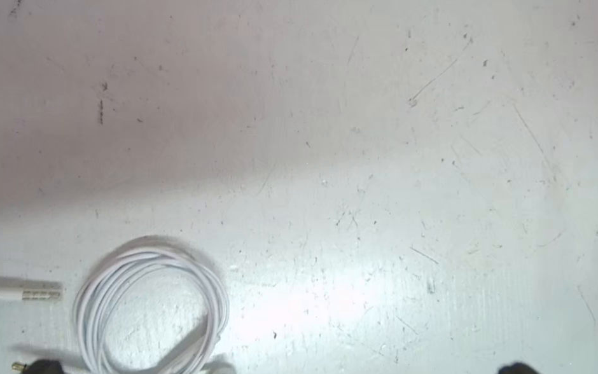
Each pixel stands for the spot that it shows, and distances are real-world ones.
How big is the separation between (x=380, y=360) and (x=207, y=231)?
119 mm

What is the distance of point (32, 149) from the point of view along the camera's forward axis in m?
0.182

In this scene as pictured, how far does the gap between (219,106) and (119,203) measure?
0.063m

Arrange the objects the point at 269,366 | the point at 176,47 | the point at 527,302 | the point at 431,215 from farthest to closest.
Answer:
the point at 527,302, the point at 431,215, the point at 269,366, the point at 176,47

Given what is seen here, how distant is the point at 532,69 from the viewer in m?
0.266

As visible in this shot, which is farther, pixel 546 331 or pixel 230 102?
pixel 546 331

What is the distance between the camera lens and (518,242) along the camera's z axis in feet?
0.892

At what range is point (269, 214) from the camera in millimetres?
219

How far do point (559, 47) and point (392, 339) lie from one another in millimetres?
201

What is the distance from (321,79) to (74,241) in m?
0.139

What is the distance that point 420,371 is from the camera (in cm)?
25.6

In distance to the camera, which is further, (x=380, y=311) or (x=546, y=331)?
(x=546, y=331)

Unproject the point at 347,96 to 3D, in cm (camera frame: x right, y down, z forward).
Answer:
(2.6, -4.6, 22.8)

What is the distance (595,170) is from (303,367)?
0.225 metres

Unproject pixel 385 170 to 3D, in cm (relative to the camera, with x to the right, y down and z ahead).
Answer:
(4.8, -1.0, 23.8)

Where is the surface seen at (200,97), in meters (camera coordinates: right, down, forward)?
(-0.048, -0.041, 0.203)

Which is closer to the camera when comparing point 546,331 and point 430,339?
point 430,339

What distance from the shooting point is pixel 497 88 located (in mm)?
258

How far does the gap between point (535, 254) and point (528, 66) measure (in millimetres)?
111

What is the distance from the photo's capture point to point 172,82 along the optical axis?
198 mm

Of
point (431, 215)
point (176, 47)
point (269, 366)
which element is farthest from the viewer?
point (431, 215)

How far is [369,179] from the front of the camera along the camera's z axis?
23.6 cm

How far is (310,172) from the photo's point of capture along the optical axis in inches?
8.84
